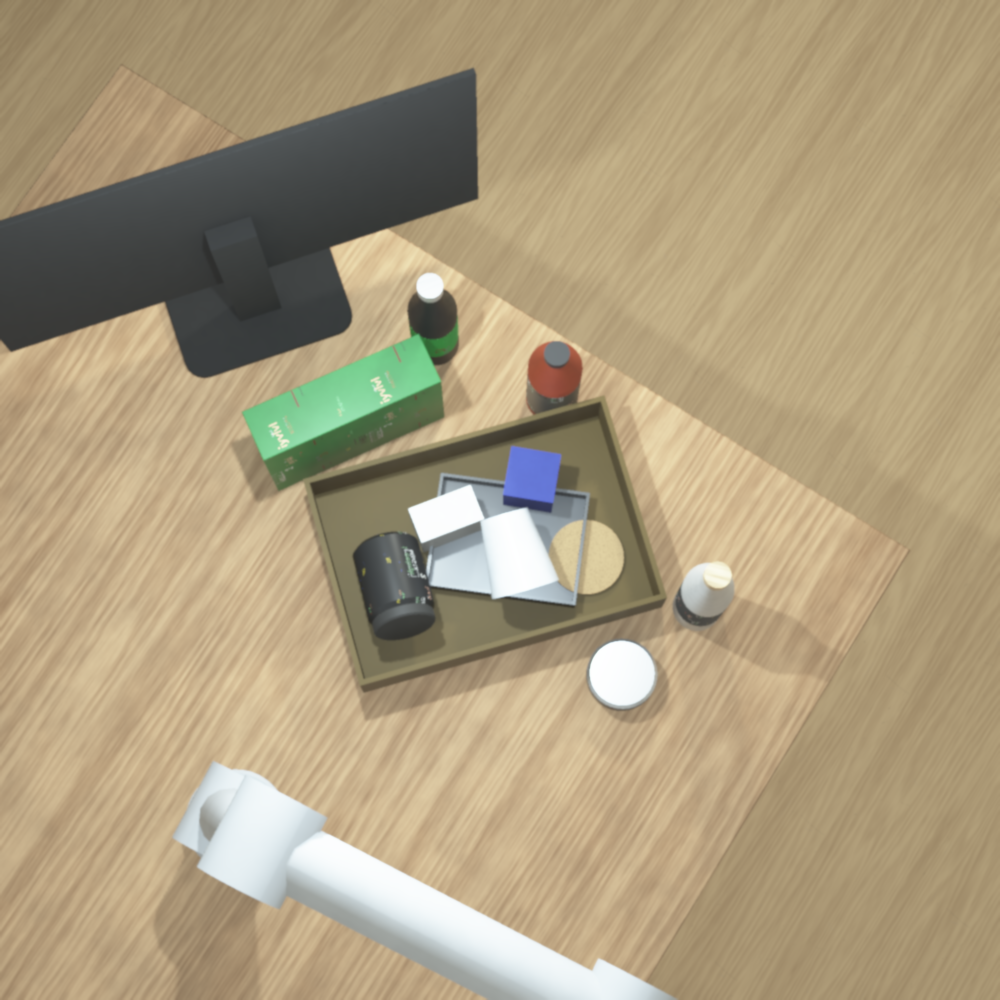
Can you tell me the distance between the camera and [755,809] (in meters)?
3.276

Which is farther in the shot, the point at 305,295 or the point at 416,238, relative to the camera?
the point at 416,238

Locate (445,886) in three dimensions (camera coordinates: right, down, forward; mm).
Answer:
(-65, 461, 2365)

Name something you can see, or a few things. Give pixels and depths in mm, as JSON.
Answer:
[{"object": "jar", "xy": [394, 585], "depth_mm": 2340}]

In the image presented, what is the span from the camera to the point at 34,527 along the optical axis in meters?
2.452

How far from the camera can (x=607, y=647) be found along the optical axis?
7.840 ft

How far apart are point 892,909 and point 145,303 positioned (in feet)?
5.379

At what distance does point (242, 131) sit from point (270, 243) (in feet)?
4.049

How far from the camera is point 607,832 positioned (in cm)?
237.9

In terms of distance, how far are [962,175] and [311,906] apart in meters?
2.124

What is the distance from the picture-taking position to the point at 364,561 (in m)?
2.367

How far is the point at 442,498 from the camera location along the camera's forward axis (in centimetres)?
238.9

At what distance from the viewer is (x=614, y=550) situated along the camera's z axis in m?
2.440

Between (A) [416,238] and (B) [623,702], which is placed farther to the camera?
(A) [416,238]

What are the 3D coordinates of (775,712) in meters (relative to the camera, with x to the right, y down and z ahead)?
(0.335, 0.259, 2.409)

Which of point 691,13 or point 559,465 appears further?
point 691,13

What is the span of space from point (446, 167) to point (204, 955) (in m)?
0.972

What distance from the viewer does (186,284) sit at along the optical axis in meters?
2.385
